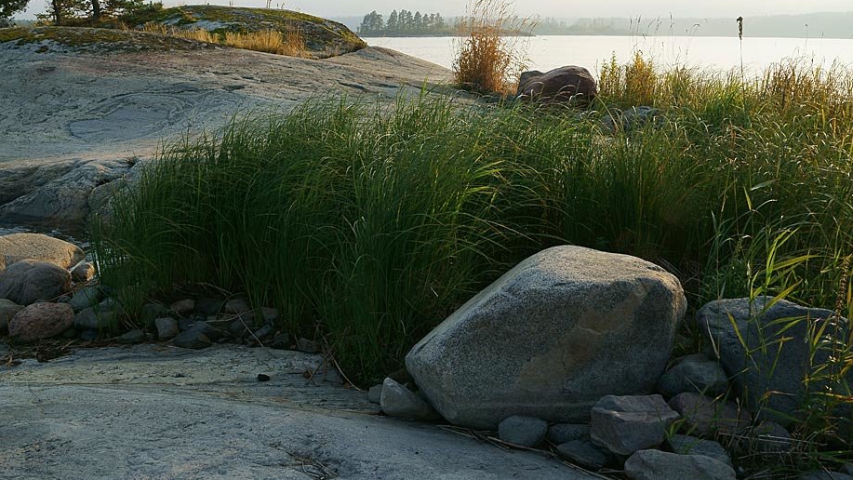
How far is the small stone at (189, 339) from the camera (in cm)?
422.7
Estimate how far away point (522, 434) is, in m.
2.812
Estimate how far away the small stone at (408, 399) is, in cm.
302.9
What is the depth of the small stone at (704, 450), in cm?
259.2
